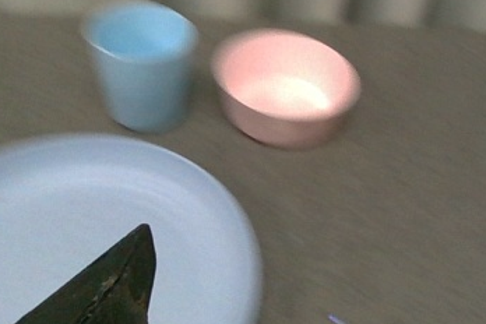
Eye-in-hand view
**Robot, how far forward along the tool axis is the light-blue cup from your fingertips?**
Approximately 35.3 cm.

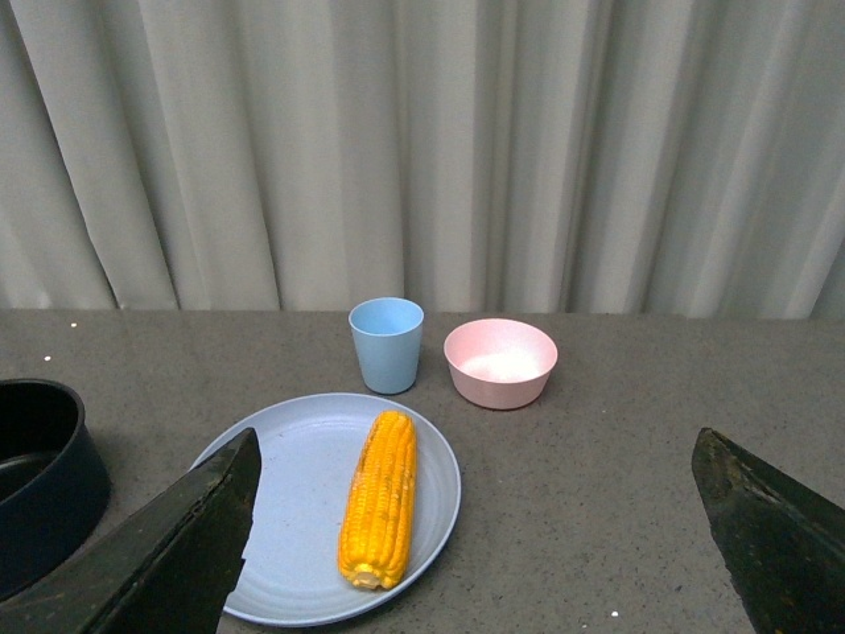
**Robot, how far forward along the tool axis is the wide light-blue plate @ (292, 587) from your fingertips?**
Approximately 14.9 cm.

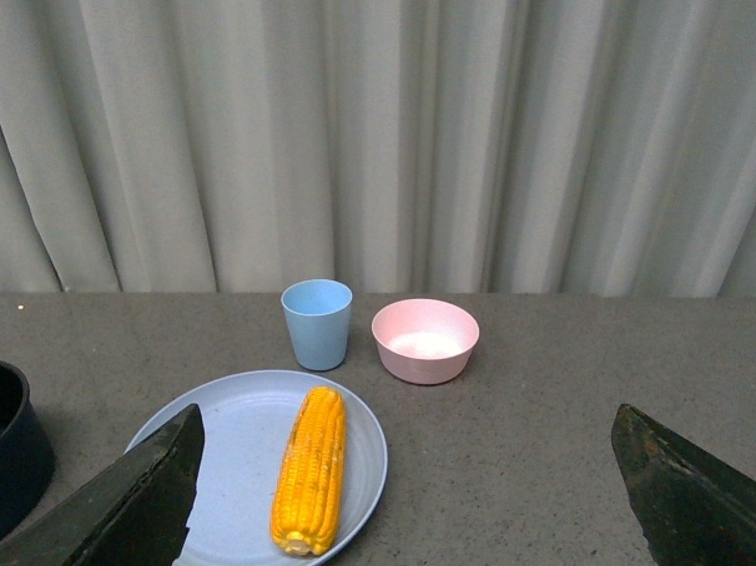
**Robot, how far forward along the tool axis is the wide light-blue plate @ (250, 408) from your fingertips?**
Approximately 30.5 cm.

